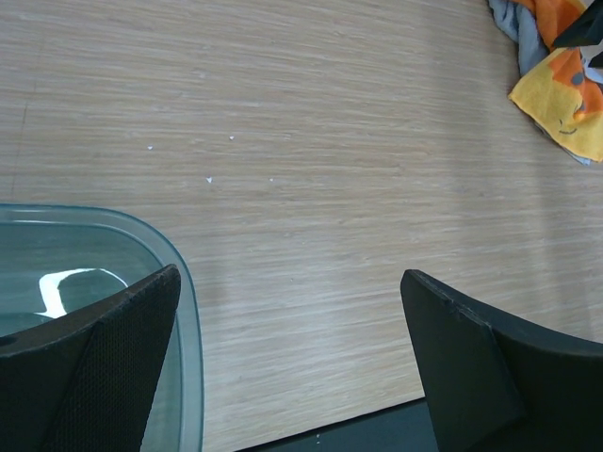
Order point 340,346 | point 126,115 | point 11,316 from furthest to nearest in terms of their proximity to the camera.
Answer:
point 340,346
point 126,115
point 11,316

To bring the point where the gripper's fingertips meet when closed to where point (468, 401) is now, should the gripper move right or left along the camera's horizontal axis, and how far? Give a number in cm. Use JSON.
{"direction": "right", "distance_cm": 4.5}

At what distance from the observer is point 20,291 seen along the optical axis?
0.989 ft

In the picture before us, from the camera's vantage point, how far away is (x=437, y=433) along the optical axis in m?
0.113

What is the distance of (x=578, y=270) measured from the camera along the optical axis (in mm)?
579

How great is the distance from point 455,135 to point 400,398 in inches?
13.94

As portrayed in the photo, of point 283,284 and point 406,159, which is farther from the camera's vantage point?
point 406,159

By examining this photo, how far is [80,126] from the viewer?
1.099 ft

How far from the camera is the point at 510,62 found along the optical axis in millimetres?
579

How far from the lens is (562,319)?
1.803 feet

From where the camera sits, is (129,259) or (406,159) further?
(406,159)

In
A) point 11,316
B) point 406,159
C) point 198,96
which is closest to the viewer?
point 11,316

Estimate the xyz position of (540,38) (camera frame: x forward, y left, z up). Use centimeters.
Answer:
(56.8, -37.0, 29.5)

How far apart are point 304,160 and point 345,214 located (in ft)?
0.253

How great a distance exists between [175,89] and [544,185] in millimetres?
549

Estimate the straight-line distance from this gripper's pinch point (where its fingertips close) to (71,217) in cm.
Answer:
18.7

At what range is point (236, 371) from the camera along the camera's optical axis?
0.361 meters

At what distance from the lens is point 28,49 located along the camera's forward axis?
1.074ft

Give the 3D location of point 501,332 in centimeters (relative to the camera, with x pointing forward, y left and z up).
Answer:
(7.9, -4.3, -2.3)

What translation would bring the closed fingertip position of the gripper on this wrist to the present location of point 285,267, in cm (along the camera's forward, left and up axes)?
(24.4, 1.5, -2.4)

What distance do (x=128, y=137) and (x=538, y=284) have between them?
573 millimetres

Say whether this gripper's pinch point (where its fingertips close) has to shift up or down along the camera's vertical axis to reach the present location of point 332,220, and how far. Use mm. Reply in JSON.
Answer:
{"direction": "up", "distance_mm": 27}

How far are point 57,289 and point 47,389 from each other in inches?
11.54

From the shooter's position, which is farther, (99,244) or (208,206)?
(208,206)

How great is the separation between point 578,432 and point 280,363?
342 millimetres

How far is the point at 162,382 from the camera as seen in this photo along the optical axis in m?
0.320

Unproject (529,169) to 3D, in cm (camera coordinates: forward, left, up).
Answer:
(56.4, -35.0, 9.0)
